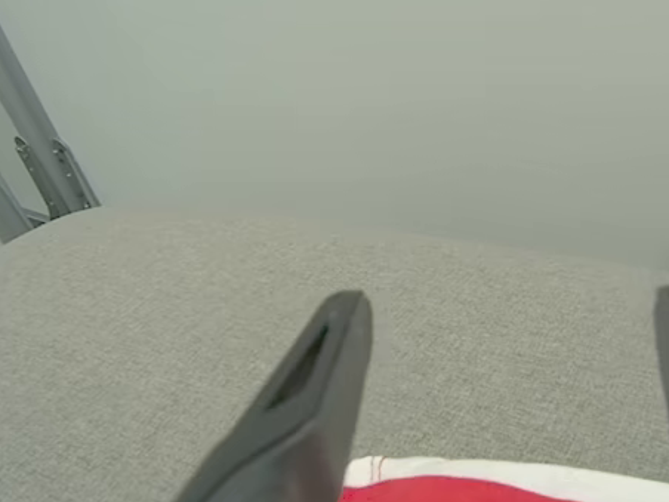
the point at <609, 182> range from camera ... 68.3 centimeters.
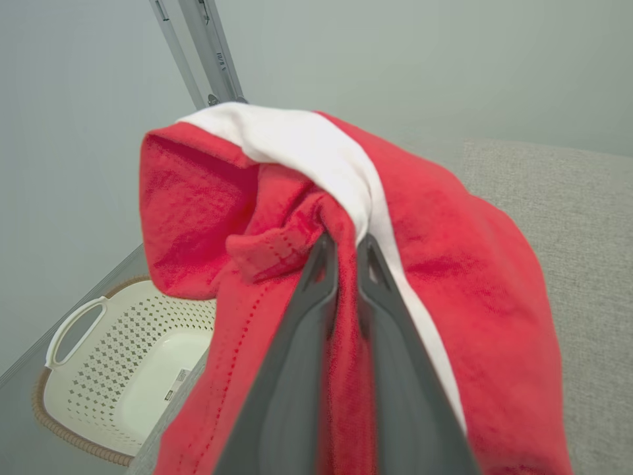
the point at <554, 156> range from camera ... 29.4 centimeters.
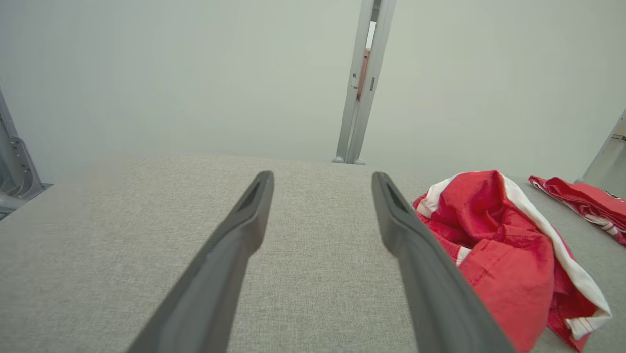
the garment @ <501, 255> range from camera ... 22.8 centimeters.
